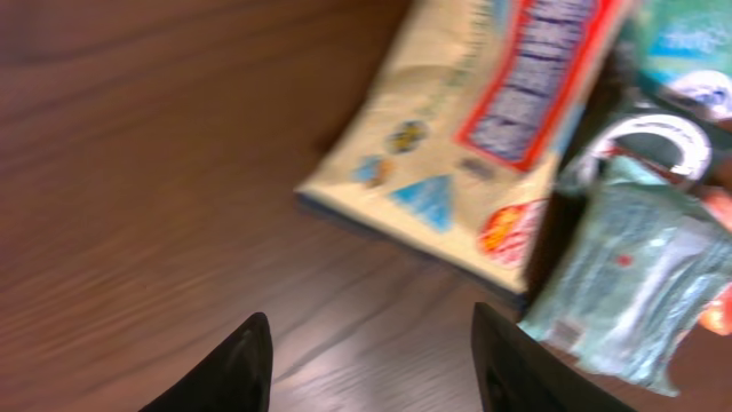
To point right at the snack bag at <438, 169>, I need to shift 3.7 centimeters to the right and 1.1 centimeters up.
The snack bag at <438, 169> lies at roughly 18.2 centimeters from the camera.
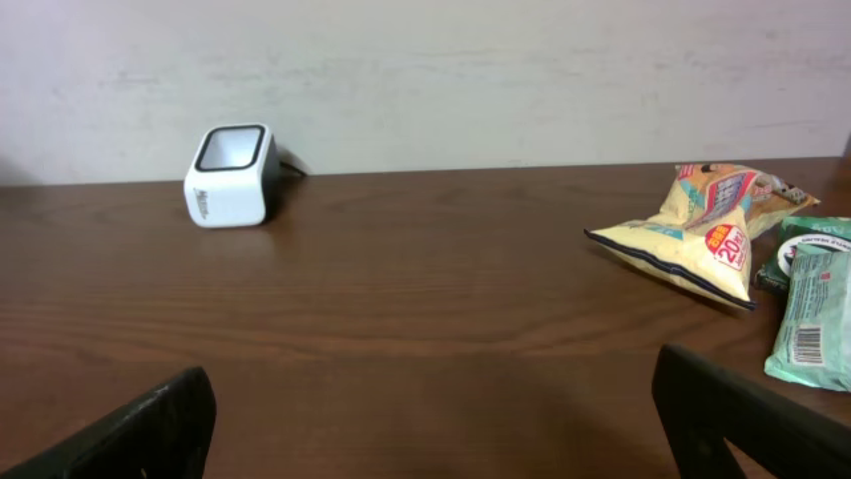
The snack bag at <728, 200> lies at roughly 37.7 centimeters from the camera.
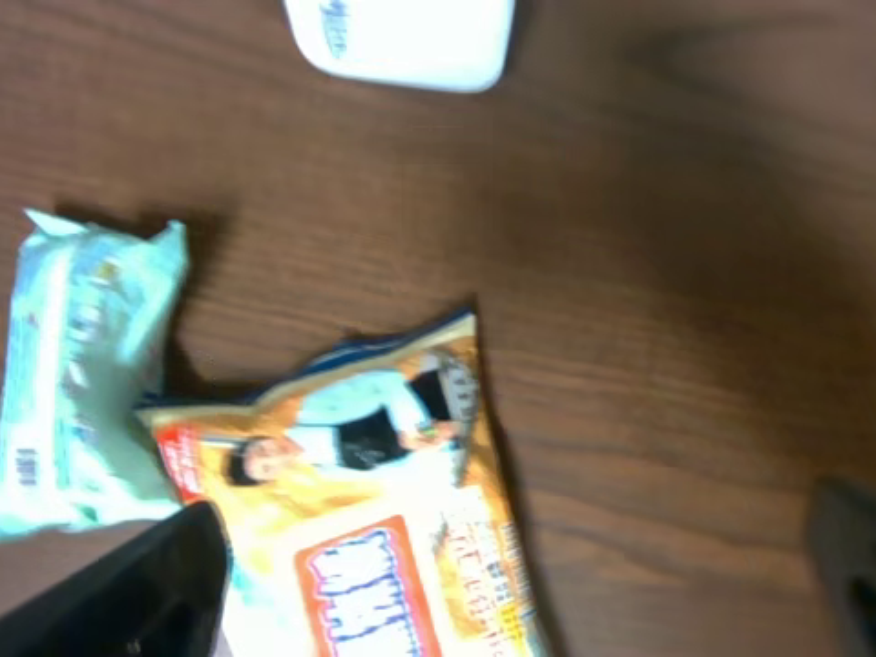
The snack bag at <79, 477> lies at roughly 20.4 centimeters from the camera.
